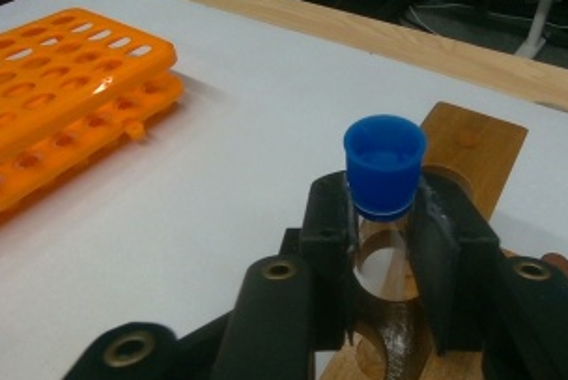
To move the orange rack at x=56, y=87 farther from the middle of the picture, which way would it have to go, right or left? Left
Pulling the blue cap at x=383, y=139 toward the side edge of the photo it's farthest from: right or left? Left
